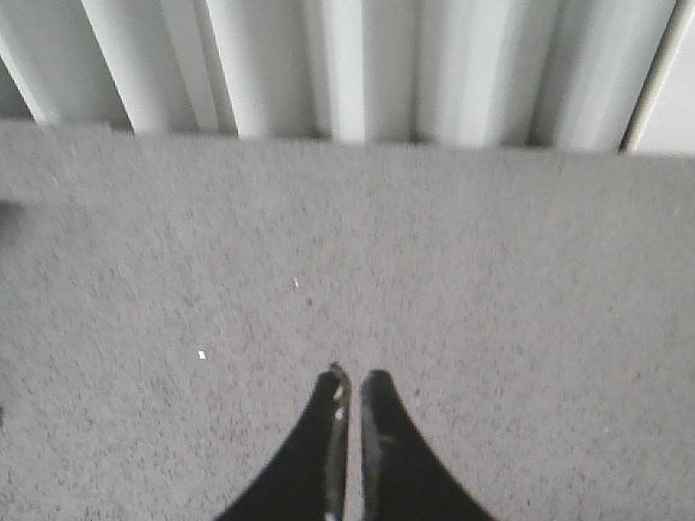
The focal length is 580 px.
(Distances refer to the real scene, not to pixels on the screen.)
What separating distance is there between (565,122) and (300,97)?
0.277 metres

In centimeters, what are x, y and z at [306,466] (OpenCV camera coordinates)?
(-0.5, 2.8, 7.9)

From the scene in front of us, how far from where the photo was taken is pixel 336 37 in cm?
54.6

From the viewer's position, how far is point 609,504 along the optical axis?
0.390 meters

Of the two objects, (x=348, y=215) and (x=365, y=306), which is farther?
(x=348, y=215)

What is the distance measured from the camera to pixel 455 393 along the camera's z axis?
17.53 inches

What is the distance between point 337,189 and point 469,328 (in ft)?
0.663

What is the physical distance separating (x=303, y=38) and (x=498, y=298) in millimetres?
312

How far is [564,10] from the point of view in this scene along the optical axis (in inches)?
20.59

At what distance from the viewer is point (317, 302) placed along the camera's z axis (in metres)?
0.506

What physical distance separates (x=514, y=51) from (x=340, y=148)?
19.9 centimetres

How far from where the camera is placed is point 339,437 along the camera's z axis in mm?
88

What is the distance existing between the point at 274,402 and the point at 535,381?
199mm

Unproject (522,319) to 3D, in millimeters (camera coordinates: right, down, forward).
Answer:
(144, 49, 482)

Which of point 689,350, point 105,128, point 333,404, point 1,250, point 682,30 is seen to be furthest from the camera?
point 105,128

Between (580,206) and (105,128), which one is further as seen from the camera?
(105,128)

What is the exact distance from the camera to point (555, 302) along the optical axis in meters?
0.491

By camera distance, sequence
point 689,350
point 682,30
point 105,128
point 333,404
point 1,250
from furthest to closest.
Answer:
point 105,128
point 1,250
point 682,30
point 689,350
point 333,404

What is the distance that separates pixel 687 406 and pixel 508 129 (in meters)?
0.315

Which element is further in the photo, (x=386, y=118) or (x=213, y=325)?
(x=386, y=118)

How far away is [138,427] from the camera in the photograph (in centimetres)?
44.3

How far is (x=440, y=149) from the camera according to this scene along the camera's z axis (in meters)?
0.619

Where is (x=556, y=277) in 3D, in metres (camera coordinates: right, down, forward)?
(0.181, 0.015, 0.507)
